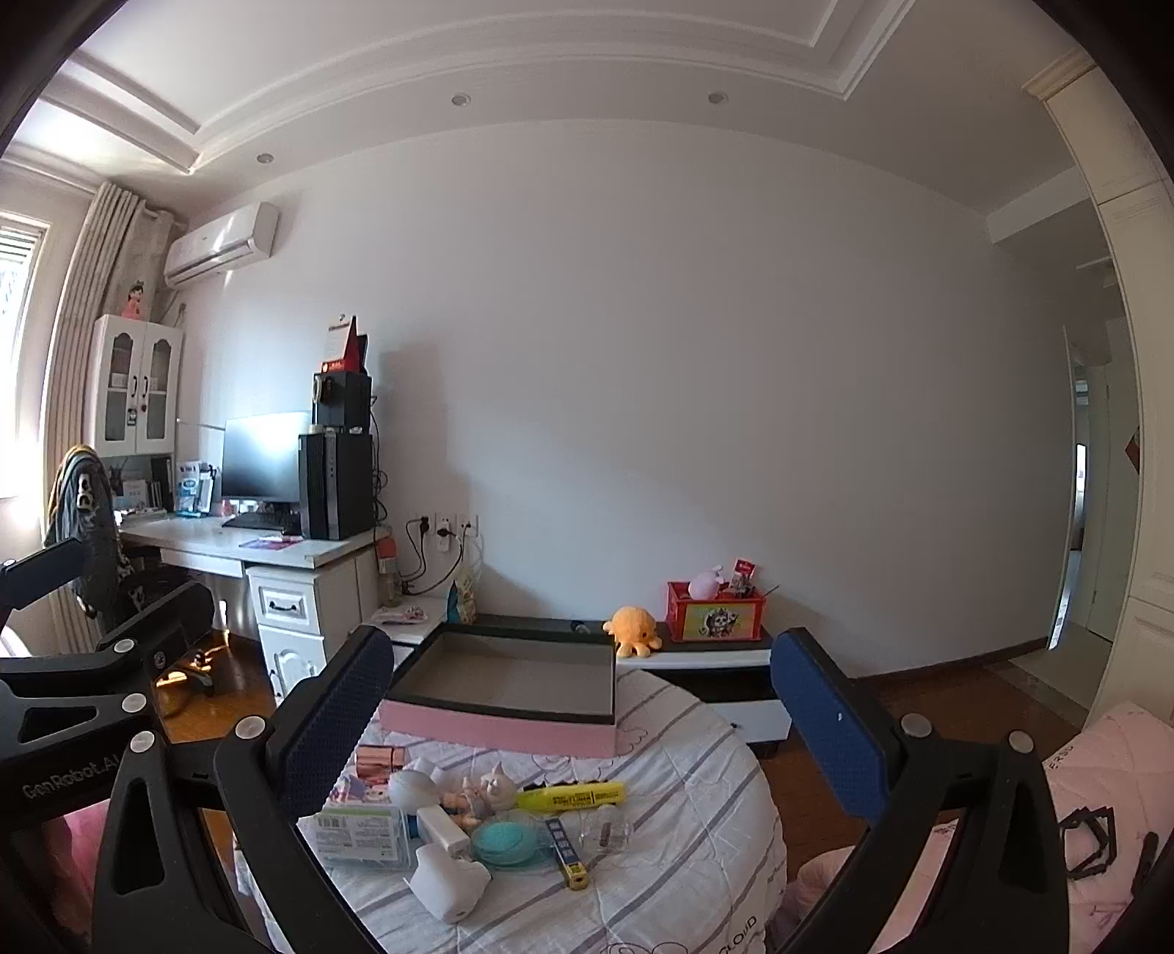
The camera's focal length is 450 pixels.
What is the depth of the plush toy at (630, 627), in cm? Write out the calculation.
Physical span: about 18.0 cm
Edge pixels: (620, 607), (645, 656)
Span in pixels = sqrt((645 - 620)^2 + (656 - 607)^2) = 55 px
Distance = focal length * physical span / span in pixels = 450 * 18.0 / 55 = 147.3 cm
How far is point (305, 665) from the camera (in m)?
1.198
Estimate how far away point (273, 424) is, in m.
1.519
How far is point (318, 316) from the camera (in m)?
1.631
